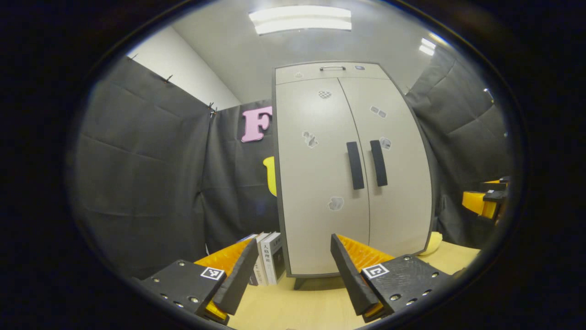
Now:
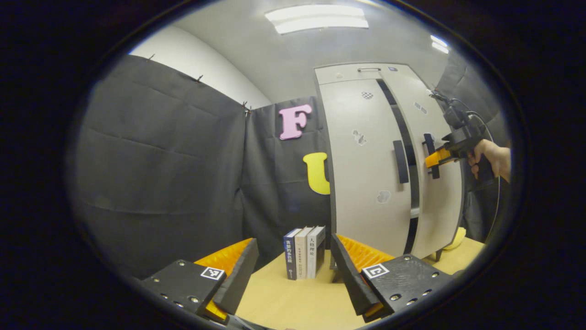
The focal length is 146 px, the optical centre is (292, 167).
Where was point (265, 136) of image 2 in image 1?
[227, 139]
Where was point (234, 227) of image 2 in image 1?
[194, 231]
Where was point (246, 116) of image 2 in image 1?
[211, 117]
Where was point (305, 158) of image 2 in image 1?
[265, 162]
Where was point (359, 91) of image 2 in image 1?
[317, 90]
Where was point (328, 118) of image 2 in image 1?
[278, 119]
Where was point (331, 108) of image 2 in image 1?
[283, 109]
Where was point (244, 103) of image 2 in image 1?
[210, 104]
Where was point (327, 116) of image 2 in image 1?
[278, 117]
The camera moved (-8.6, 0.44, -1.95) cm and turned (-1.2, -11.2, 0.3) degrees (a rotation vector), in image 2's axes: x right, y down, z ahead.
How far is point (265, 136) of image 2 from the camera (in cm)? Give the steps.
Match in image 1: (227, 139)
Lens distortion: too large to triangulate
Depth by eye ≈ 120.2 cm
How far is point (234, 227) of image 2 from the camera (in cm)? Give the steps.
Match in image 1: (194, 231)
Lens distortion: too large to triangulate
Depth by eye ≈ 91.0 cm
